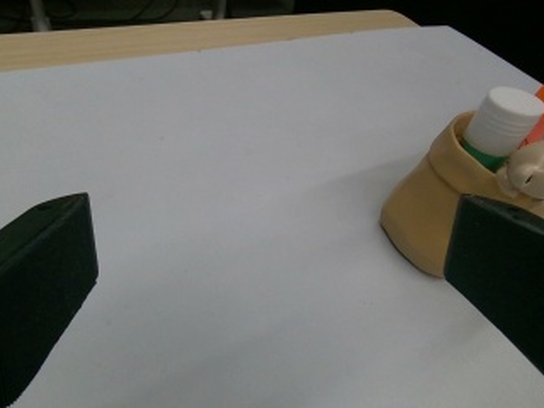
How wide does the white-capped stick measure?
About 2.5 centimetres, judging by the image.

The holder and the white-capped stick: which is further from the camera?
The holder is further away.

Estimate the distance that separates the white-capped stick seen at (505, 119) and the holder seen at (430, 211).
About 6.0 centimetres apart.

